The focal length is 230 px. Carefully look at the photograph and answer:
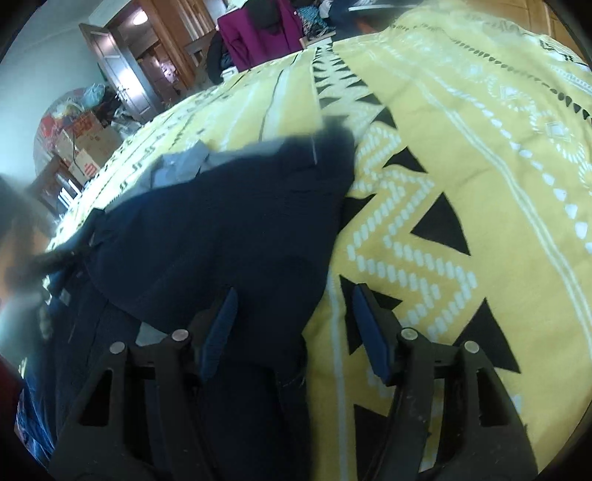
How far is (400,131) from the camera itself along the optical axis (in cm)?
17.7

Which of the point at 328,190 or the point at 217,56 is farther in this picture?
the point at 217,56

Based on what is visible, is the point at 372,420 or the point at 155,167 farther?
the point at 155,167

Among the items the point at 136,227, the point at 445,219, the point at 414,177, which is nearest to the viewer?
the point at 445,219

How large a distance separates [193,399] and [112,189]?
2.081 ft

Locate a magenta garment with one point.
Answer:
[258,33]

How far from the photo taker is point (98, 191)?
536 mm

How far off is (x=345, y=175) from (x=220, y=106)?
482 mm

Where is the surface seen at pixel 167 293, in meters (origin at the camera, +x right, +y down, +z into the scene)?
(-0.084, 0.039, 0.135)

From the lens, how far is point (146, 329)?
0.444 ft

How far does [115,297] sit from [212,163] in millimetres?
197

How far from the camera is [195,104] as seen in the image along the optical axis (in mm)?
728

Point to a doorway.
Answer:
(140, 55)

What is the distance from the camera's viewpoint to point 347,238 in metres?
0.13

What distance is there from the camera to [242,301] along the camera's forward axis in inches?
4.78

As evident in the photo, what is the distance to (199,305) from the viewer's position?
0.13 metres

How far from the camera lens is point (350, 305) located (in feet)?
0.35

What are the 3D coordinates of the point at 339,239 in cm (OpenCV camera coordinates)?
(2.9, 0.2, 13.5)

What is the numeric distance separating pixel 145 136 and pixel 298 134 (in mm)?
849
